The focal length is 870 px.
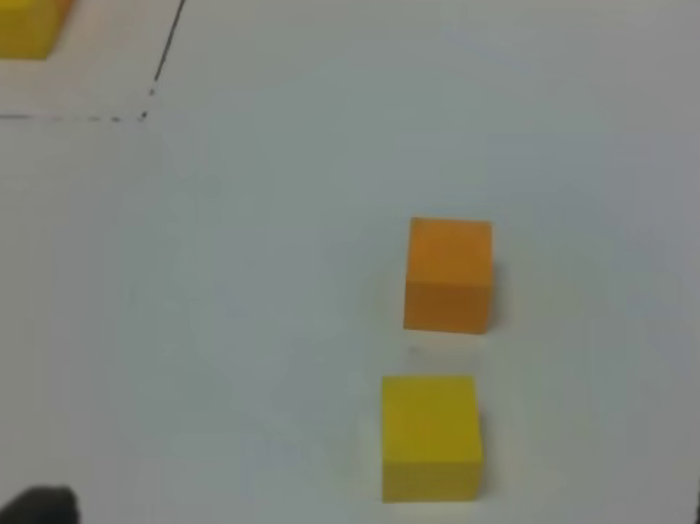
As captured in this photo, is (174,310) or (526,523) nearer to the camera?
(526,523)

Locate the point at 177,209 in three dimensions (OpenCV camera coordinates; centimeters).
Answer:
(-9.6, -2.9, 48.9)

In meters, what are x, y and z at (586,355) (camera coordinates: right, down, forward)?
(0.111, 0.044, 0.412)

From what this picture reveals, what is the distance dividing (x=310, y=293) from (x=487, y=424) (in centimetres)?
11.4

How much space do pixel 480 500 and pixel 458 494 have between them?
0.44 inches

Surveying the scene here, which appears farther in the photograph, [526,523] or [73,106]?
[73,106]

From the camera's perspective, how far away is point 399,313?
434 mm

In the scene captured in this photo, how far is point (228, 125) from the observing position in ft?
1.754

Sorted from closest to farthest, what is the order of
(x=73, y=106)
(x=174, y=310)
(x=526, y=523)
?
(x=526, y=523)
(x=174, y=310)
(x=73, y=106)

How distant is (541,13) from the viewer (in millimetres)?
592

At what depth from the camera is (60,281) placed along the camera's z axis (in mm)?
458

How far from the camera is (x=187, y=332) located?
0.431 meters

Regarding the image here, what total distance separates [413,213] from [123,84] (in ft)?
0.713

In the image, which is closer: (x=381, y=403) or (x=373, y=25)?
(x=381, y=403)

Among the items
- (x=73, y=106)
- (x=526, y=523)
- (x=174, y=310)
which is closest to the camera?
(x=526, y=523)

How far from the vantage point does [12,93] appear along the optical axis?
0.565 metres

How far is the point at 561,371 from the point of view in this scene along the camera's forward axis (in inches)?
16.01

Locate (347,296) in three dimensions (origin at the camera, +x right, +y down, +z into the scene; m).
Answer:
(-0.001, 0.017, 0.442)

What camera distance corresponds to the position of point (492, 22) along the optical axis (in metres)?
0.589

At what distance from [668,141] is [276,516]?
12.16 inches

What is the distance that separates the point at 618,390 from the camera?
1.308ft

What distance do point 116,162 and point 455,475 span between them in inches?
11.19

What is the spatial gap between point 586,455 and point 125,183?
0.965ft
